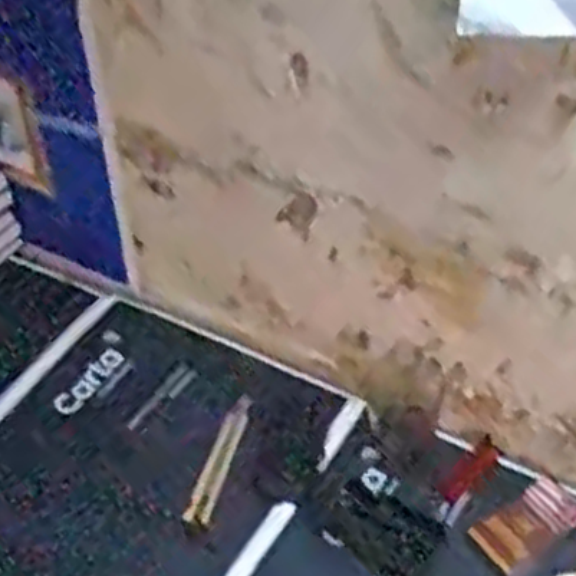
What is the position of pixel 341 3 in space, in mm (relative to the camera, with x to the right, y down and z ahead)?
(40, -211, 768)

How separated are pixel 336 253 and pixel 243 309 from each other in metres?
0.152

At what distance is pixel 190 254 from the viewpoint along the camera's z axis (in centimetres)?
102.7

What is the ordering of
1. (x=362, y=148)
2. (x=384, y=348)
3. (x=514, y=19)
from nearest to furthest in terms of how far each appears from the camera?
(x=514, y=19) < (x=362, y=148) < (x=384, y=348)

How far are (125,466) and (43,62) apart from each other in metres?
0.412

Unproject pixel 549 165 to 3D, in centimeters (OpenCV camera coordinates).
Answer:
(18.9, -8.8, 73.4)

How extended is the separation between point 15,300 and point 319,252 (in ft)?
1.359

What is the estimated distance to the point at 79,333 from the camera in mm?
1051

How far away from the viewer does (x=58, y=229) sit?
1.227m

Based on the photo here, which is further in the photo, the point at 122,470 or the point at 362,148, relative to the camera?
the point at 122,470

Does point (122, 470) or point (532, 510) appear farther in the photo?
point (122, 470)

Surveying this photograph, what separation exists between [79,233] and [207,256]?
29.3cm

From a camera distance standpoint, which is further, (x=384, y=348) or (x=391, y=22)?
(x=384, y=348)

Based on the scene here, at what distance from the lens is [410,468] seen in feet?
3.047

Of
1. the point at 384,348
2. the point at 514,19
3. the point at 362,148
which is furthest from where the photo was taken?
the point at 384,348

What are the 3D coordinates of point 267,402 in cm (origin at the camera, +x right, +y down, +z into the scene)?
(-1.9, 11.2, 99.9)

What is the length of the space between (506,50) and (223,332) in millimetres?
454

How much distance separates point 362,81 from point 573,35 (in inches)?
8.12

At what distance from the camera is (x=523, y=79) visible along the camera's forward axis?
0.710m

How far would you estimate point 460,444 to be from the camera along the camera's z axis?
930 millimetres

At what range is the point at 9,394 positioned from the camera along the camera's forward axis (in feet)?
3.309

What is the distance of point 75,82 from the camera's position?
1113 millimetres

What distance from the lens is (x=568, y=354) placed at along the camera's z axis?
85.3 cm
